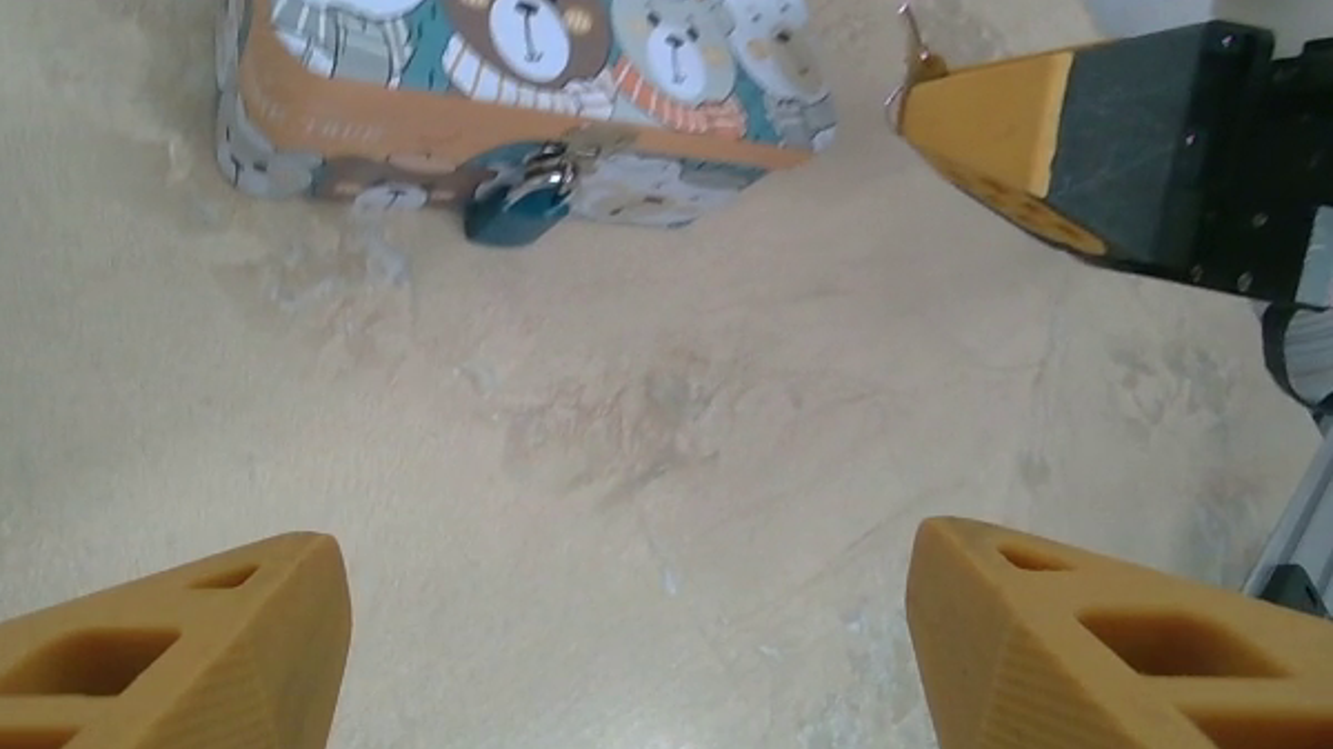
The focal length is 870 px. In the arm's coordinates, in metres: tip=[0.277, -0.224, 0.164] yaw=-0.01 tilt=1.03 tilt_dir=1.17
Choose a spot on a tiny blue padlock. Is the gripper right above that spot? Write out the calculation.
Tiny blue padlock: pixel (512, 198)
Where the gripper would land: (277, 618)
Offset right in the picture: about 0.040 m
Offset up in the picture: about 0.114 m
Picture right, in the arm's axes = (cos(yaw), sin(yaw)) = (cos(-0.01), sin(-0.01)) = (1.000, -0.010)
Picture up, in the arm's axes = (-sin(yaw), cos(yaw)) = (0.010, 1.000)
Move = offset right * picture right + offset up * picture up = 0.040 * (1.000, -0.010) + 0.114 * (0.010, 1.000) = (0.041, 0.114) m
Target = tip + move = (0.277, -0.224) + (0.041, 0.114) = (0.318, -0.110) m
Distance to move = sqrt(0.041^2 + 0.114^2) = 0.121 m
Lined up (within 0.02 m)? 0.121 >= 0.02, so no
